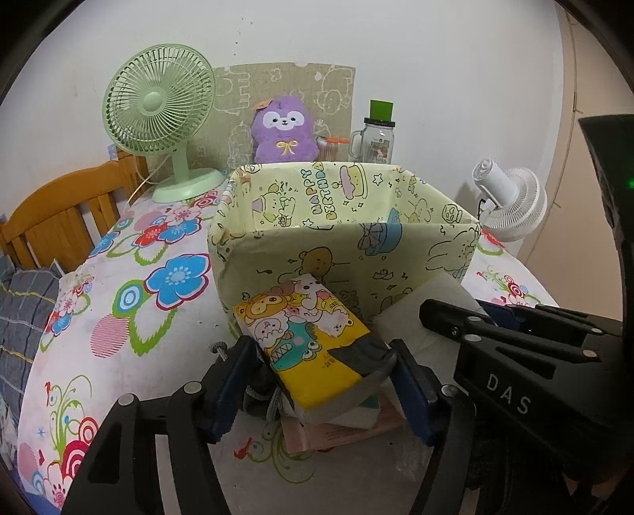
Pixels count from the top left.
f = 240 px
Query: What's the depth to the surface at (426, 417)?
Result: roughly 6.2 centimetres
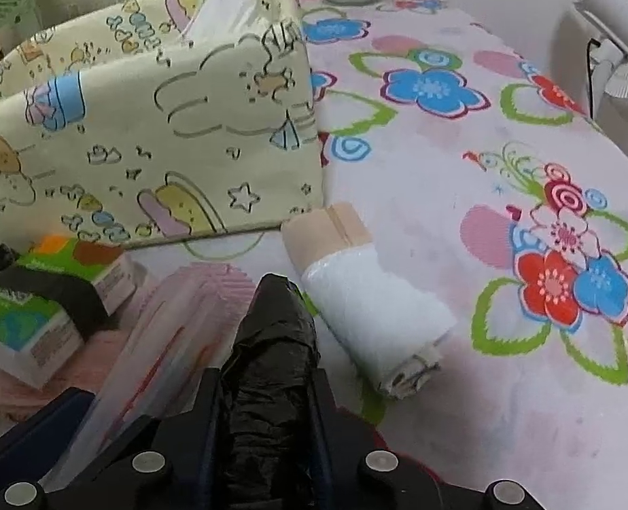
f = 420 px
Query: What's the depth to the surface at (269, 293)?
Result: roughly 12.6 centimetres
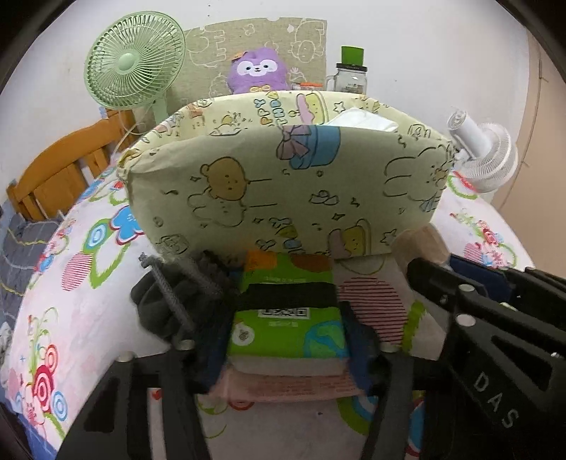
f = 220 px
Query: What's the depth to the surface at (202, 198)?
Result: roughly 9.9 centimetres
